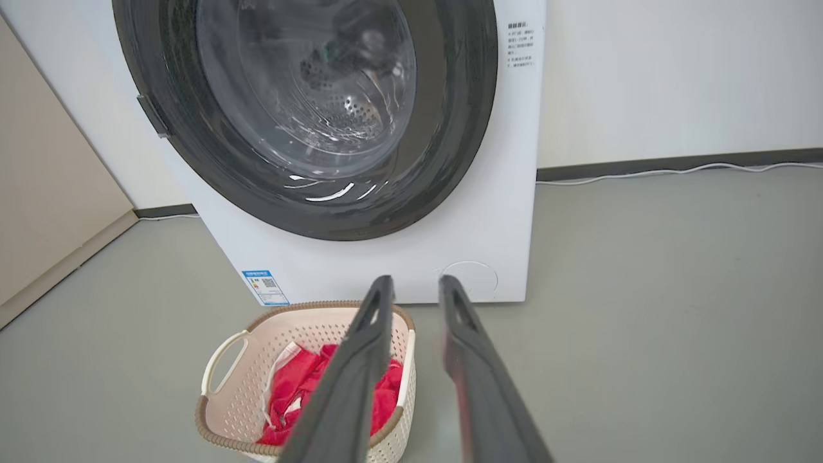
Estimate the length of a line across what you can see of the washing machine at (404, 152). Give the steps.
Actual span ≈ 60.1 cm
Opposite edges: (167, 152), (536, 152)
Apparent span = 536 - 167 = 369 px
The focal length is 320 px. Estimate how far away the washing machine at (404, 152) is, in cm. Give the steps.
Distance = focal length × actual span / apparent span = 320 × 60.1 / 369 = 52.1 cm
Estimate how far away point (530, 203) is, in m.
0.50
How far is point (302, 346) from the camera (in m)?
0.60
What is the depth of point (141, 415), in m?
0.62
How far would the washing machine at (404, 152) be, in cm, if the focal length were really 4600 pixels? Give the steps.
Distance = focal length × actual span / apparent span = 4600 × 60.1 / 369 = 749.2 cm
